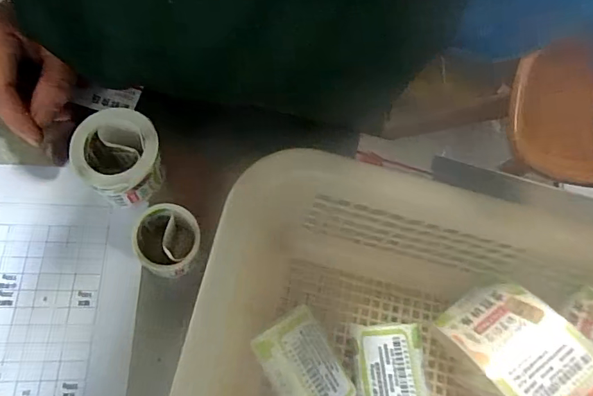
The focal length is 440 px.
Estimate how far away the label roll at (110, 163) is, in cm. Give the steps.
Edges: (118, 108), (118, 205)
Actual size ≈ 6.2 cm
Apparent size = 205 - 108 = 97 px
Depth = focal length × actual size / apparent size = 440 × 6.2 / 97 = 28.1 cm
